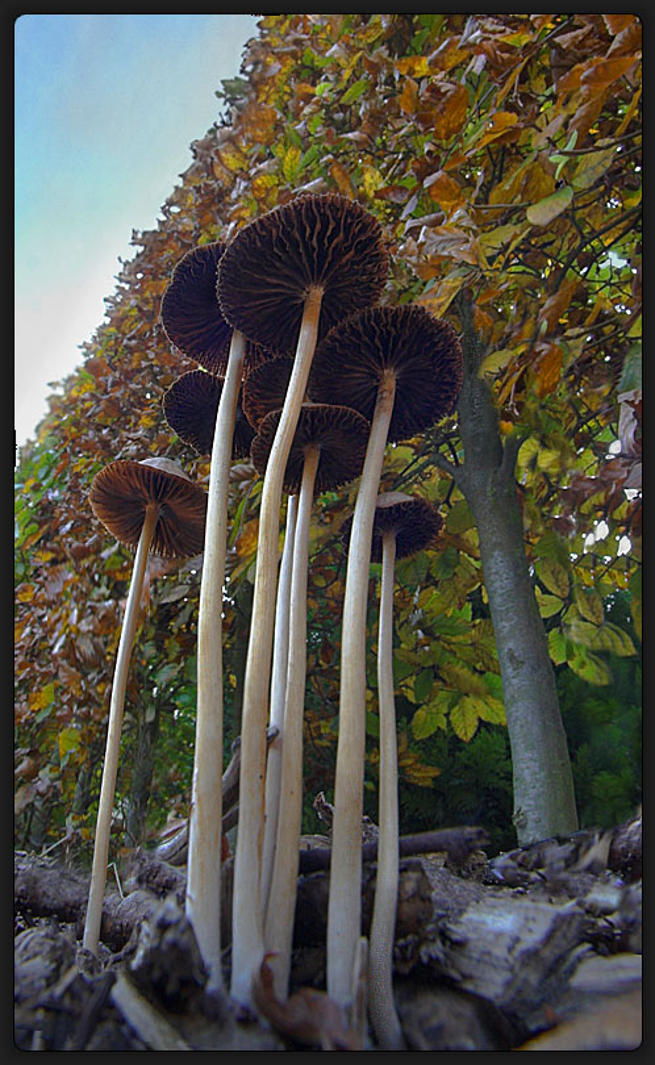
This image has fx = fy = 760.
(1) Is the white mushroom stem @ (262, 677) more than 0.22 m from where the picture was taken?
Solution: Nope.
